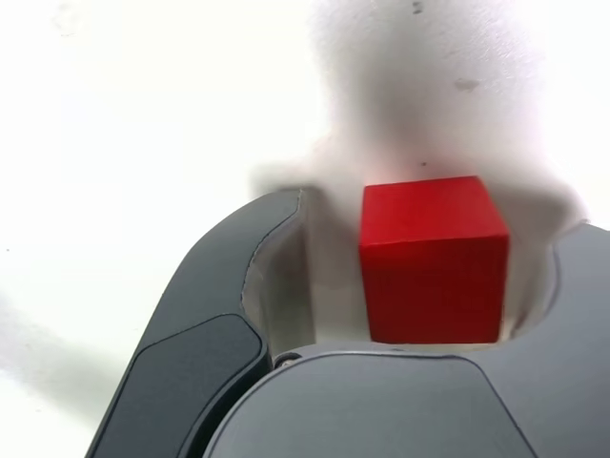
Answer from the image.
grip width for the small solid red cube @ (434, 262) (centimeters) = 4
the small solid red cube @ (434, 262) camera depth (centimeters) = 10
